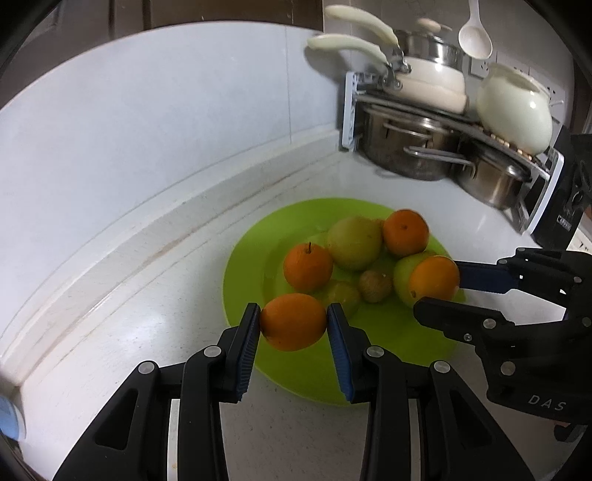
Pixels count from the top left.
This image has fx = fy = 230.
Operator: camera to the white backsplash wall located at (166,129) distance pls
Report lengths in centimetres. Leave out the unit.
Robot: 18.5
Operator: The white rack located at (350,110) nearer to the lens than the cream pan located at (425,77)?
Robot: no
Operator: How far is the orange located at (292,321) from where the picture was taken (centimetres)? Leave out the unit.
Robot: 10.5
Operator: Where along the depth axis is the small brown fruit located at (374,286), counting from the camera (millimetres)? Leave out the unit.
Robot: 169
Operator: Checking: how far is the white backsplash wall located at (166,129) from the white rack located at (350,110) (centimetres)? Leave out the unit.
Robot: 31.0
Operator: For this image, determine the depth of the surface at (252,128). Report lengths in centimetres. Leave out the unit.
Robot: 27.0
